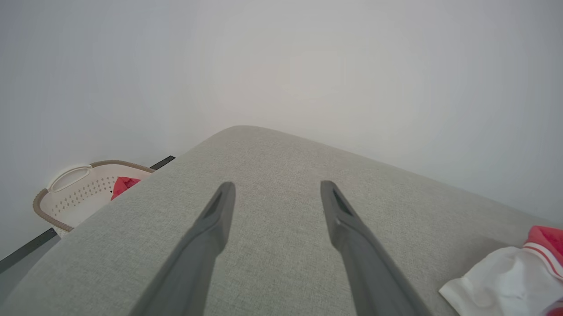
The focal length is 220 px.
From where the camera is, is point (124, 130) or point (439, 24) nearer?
point (439, 24)

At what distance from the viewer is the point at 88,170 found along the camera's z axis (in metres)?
0.612

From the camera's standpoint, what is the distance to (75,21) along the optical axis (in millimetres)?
472

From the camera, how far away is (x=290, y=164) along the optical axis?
0.392 meters

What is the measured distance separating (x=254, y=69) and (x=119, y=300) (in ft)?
2.075

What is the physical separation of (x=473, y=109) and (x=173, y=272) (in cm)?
73.8

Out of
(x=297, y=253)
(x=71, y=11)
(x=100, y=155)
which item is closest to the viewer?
(x=297, y=253)

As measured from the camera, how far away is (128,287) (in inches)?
7.54

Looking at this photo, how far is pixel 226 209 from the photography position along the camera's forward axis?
0.301 feet

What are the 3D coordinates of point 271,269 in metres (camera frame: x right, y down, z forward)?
(-0.011, 0.105, 0.222)

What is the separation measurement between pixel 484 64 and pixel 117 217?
789 mm

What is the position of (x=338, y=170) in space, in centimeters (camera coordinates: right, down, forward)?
(10.6, 0.3, 40.6)

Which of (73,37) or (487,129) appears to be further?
(487,129)

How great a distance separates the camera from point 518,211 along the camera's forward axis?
422 millimetres

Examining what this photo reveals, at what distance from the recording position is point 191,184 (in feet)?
1.031

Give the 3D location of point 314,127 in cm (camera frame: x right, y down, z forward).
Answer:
(10.4, -12.9, 68.2)

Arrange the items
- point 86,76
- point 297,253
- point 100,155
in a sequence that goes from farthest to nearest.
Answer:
1. point 100,155
2. point 86,76
3. point 297,253

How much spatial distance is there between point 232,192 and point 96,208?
29.93 inches

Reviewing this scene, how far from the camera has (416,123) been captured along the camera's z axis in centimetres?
59.5

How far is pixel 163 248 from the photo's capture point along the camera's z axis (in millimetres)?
226

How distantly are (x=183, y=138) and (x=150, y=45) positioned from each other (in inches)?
13.26

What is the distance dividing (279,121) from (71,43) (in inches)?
22.04

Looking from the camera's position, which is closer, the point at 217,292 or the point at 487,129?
the point at 217,292
